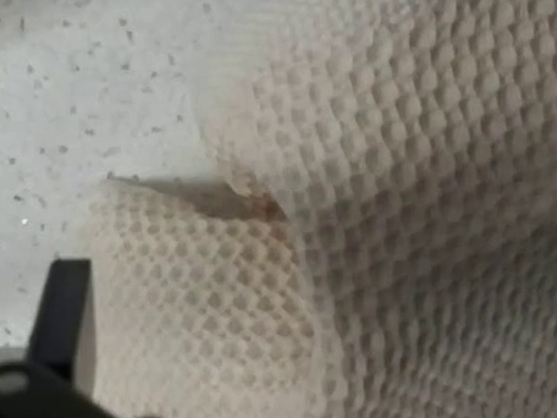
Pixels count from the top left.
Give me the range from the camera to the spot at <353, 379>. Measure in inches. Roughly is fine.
7 inches

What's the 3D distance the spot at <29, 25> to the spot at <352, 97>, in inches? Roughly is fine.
4 inches

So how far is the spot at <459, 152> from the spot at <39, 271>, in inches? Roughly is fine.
6 inches

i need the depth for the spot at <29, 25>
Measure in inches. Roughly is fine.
9 inches

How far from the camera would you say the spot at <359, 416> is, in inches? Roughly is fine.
7 inches

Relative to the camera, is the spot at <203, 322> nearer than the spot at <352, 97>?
no

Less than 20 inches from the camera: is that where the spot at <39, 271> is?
yes

